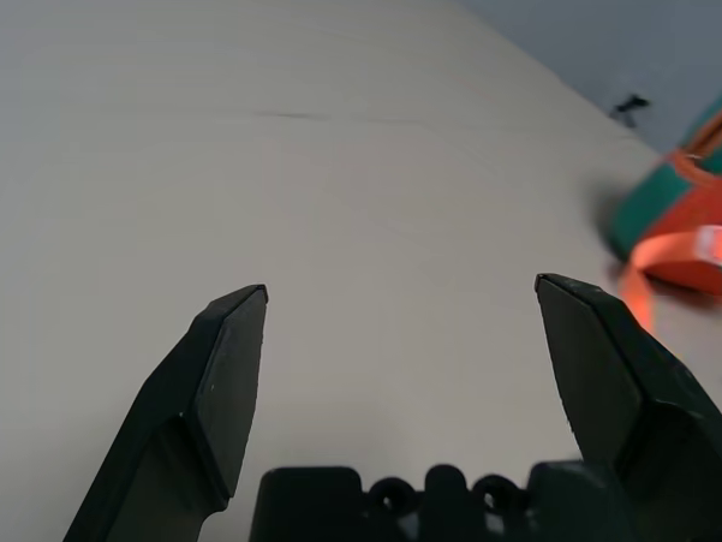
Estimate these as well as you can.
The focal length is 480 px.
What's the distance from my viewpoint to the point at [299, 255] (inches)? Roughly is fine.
12 inches.
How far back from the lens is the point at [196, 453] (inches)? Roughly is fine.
3 inches.
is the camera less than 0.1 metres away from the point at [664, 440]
Yes.
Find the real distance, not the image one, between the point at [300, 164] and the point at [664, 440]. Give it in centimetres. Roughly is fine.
35 centimetres.
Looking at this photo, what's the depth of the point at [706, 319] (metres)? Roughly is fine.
0.45 metres.
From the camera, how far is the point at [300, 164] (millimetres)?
390 millimetres.
